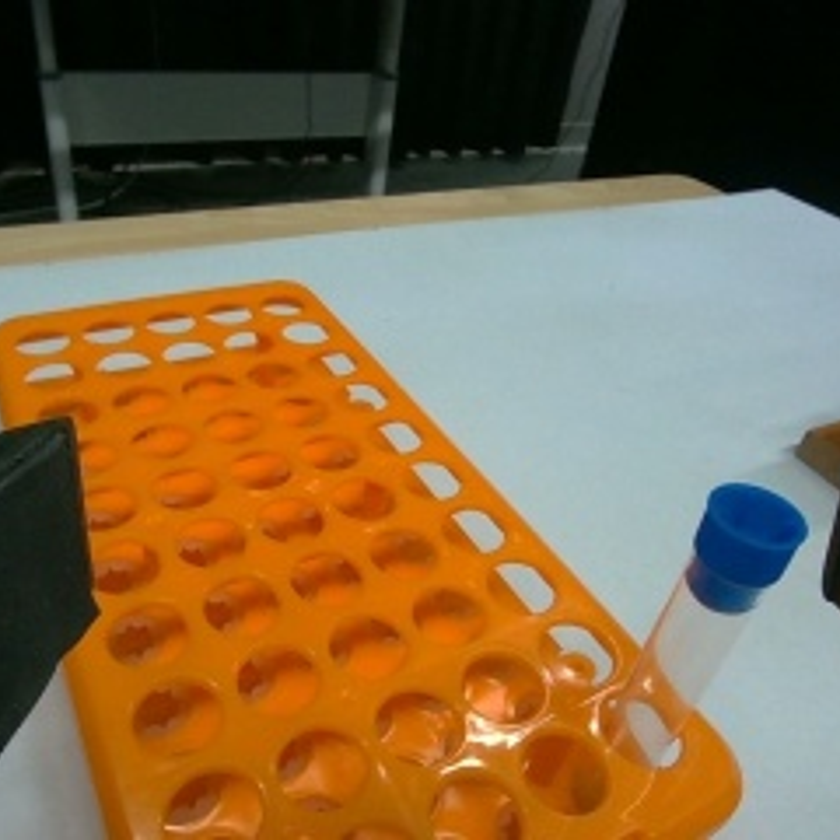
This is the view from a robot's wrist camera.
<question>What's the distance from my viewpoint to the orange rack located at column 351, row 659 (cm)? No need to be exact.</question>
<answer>Approx. 18 cm.</answer>
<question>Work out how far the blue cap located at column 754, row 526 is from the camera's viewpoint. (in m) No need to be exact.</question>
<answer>Approx. 0.13 m.</answer>
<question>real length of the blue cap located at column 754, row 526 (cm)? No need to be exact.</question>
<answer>Approx. 2 cm.</answer>
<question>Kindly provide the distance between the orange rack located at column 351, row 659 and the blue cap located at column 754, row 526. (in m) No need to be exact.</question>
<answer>Approx. 0.10 m.</answer>
